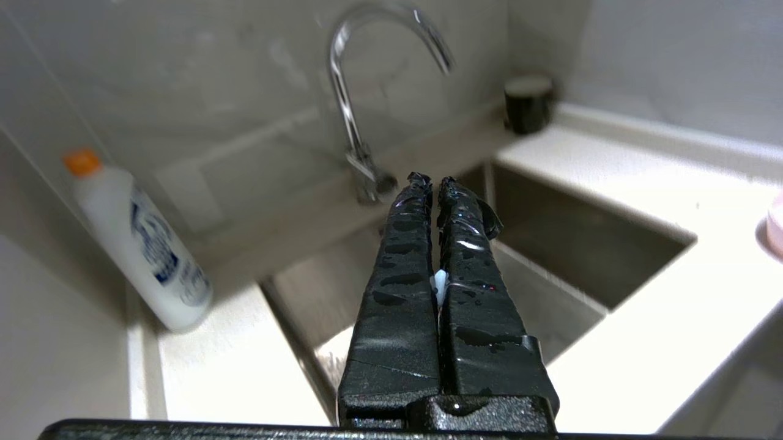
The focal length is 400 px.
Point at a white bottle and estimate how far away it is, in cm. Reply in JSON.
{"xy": [134, 234], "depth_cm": 51.0}
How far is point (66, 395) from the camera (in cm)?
38.6
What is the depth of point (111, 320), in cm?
53.3
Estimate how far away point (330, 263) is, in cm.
69.8
